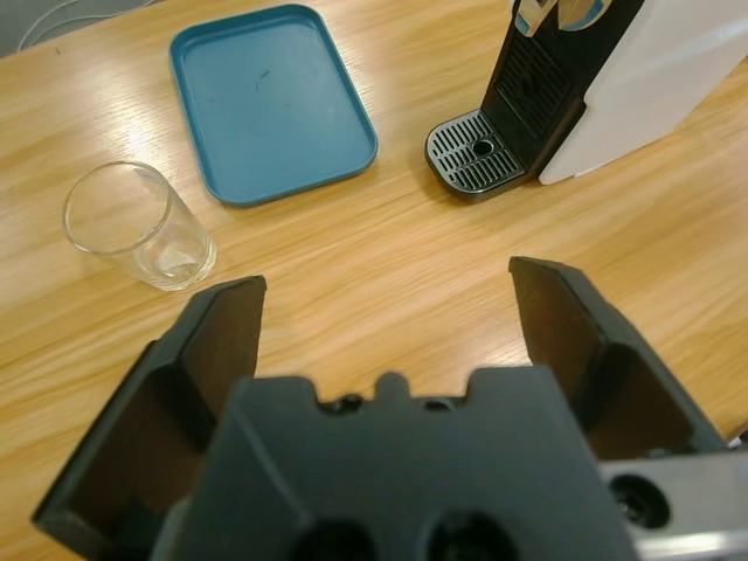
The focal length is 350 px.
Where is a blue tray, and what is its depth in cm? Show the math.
Pixel: (278, 122)
Edge pixels: (189, 125), (350, 79)
Span in the image = sqrt((350 - 189)**2 + (125 - 79)**2) = 167 px
True span ~ 17.3 cm
Depth = focal length * true span / span in the image = 350 * 17.3 / 167 = 36.3 cm
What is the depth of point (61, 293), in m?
0.294
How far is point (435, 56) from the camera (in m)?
0.395
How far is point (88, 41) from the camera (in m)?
0.377
